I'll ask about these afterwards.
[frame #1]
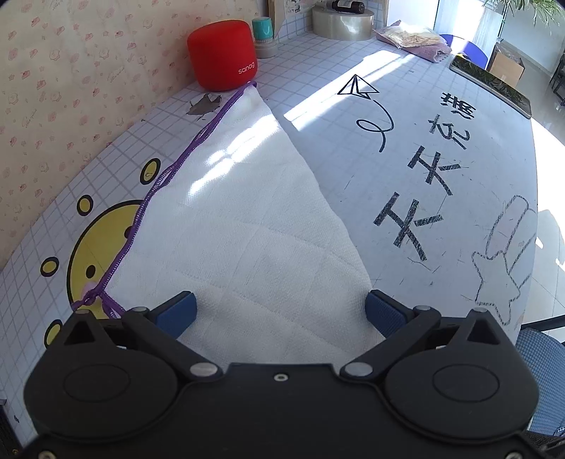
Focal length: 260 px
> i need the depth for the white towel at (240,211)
18.0 centimetres.
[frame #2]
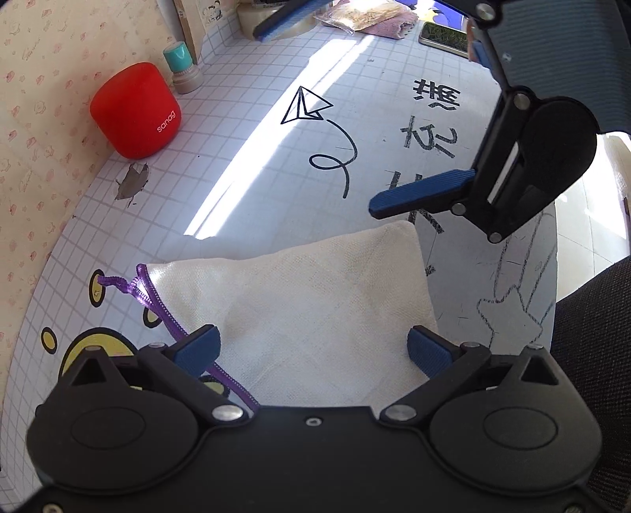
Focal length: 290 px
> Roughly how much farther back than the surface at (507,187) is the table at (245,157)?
11.3 centimetres.
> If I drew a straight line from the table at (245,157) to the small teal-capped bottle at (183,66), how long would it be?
16.0 centimetres.
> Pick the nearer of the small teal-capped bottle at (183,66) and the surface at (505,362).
The surface at (505,362).
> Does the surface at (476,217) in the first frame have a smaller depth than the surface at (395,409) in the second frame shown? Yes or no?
No.
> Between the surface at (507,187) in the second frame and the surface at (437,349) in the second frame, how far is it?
8.5 centimetres.
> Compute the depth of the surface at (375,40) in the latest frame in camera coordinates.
29.8 centimetres.
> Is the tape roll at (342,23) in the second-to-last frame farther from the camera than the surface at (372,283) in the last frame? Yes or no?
Yes.
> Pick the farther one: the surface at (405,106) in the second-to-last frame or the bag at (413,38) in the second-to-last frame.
The bag at (413,38) in the second-to-last frame.
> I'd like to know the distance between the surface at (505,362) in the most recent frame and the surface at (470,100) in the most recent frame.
27.8 centimetres.
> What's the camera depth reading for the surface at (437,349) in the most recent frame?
10.9 centimetres.
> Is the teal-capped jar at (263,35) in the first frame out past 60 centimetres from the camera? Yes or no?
No.
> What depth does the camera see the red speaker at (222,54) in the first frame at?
23.6 centimetres.
